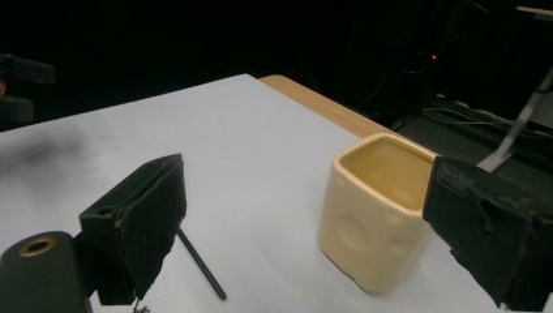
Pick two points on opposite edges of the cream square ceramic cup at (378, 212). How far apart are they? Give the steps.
Real size ≈ 14.0 cm
Edges: (365, 289), (393, 134)
Size in the image = √((393 − 365)² + (289 − 134)²) = 158 px
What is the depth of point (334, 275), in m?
0.27
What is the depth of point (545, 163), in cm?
147.4
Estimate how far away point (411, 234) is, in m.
0.20
